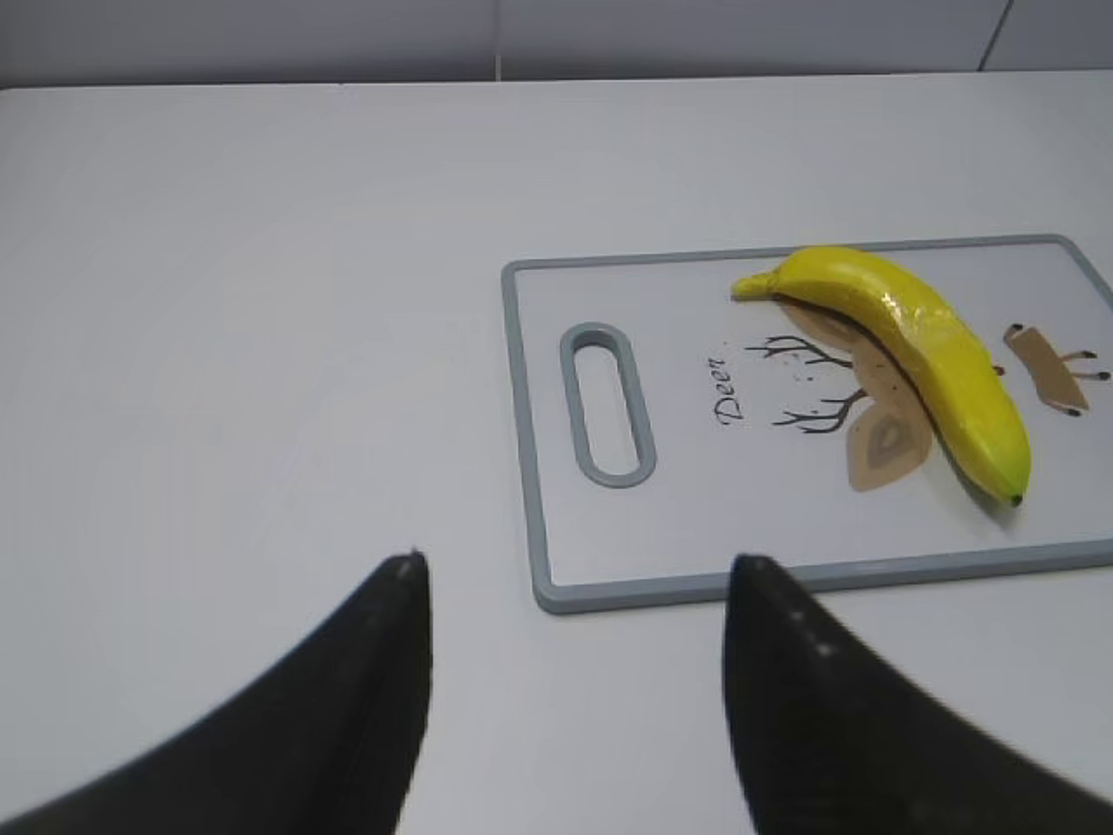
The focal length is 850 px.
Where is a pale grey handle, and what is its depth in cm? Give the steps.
Location: (597, 334)
Opposite edges: (570, 412), (641, 398)
Apparent size = √((641 − 570)² + (412 − 398)²) = 72 px
True size ≈ 3.9 cm
Distance from the camera = focal length × true size / apparent size = 850 × 3.9 / 72 = 46.0 cm
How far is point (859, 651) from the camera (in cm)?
9.1
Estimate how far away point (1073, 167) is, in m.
0.609
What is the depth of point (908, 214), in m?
0.570
